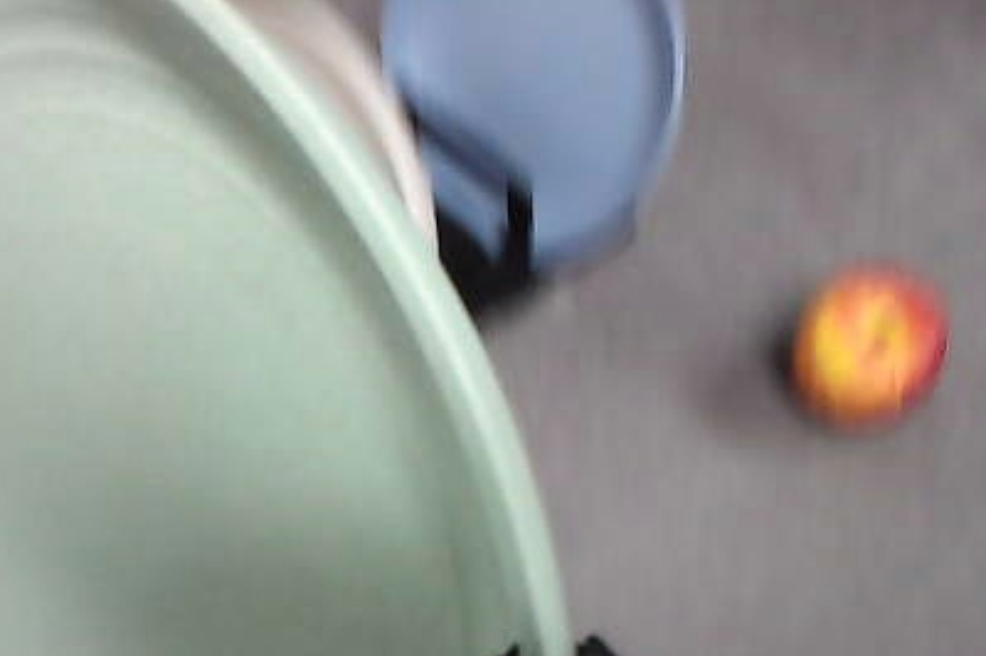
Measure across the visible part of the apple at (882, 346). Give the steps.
Physical span ≈ 7.3 cm
Endpoints: (794, 346), (945, 346)
Span in pixels = 945 − 794 = 151 px
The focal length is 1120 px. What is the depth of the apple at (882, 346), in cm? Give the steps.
Depth = focal length × physical span ÷ span in pixels = 1120 × 7.3 ÷ 151 = 54.1 cm
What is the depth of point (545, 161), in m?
0.60
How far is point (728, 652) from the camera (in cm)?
51.4
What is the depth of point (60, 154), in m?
0.15
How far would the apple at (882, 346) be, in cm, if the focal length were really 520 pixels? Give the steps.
Depth = focal length × physical span ÷ span in pixels = 520 × 7.3 ÷ 151 = 25.1 cm
